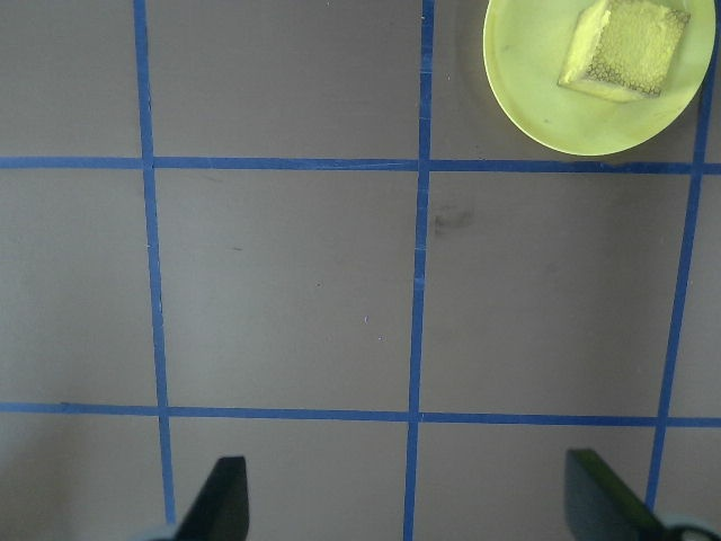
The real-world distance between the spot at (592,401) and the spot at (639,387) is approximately 0.046 m.
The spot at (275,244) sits 0.477 m from the camera.
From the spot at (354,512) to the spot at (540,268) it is 0.307 m.
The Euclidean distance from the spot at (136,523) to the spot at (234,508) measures 0.501 m.
